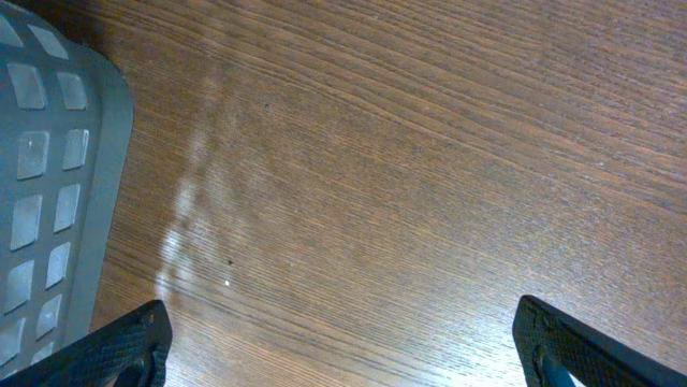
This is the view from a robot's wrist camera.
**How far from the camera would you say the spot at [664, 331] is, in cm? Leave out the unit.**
19.5

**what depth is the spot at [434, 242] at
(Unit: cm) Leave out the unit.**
20.9

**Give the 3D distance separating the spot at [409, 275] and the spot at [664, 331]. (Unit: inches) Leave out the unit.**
5.7

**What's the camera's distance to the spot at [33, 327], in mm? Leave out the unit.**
196

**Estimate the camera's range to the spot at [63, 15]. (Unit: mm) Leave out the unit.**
222

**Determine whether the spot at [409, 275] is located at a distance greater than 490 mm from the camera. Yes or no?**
no

